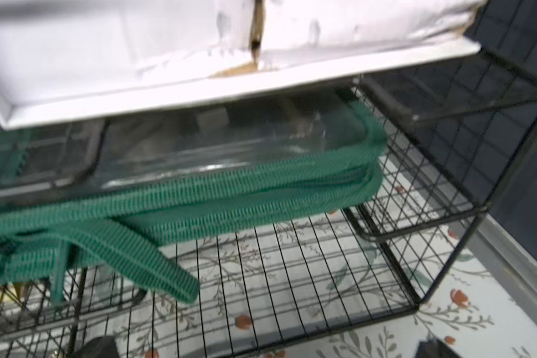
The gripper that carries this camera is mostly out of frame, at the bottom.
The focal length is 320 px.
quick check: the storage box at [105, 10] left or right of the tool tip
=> Left
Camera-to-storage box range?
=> 8.4 cm
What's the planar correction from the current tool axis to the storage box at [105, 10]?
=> 4.4 cm left, 8.7 cm up
